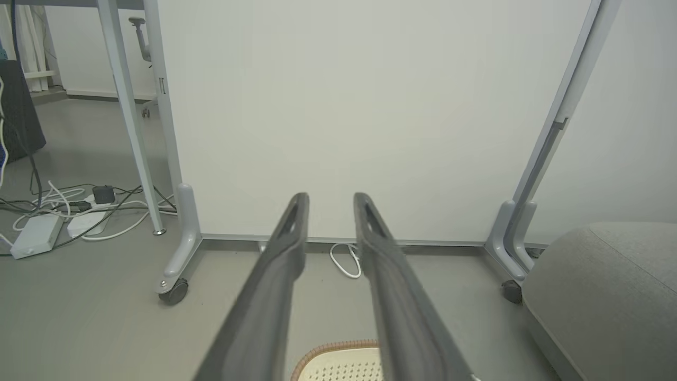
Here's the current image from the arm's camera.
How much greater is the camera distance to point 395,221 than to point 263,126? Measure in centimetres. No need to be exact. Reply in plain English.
The depth offset of point 395,221 relative to point 263,126 is 15 cm.
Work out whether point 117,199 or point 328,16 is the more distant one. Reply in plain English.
In this photo, of point 117,199 and point 328,16, the more distant one is point 117,199.
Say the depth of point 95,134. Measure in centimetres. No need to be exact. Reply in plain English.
The distance from the camera to point 95,134 is 170 cm.
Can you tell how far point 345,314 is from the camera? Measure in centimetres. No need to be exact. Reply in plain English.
The estimated depth of point 345,314 from the camera is 66 cm.
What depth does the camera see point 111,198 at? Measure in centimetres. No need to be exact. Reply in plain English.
In this image, the depth of point 111,198 is roughly 97 cm.
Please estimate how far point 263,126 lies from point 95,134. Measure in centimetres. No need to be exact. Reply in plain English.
In the real scene, point 263,126 and point 95,134 are separated by 182 cm, point to point.
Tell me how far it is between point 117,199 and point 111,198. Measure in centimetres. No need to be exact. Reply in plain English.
The straight-line distance between point 117,199 and point 111,198 is 3 cm.
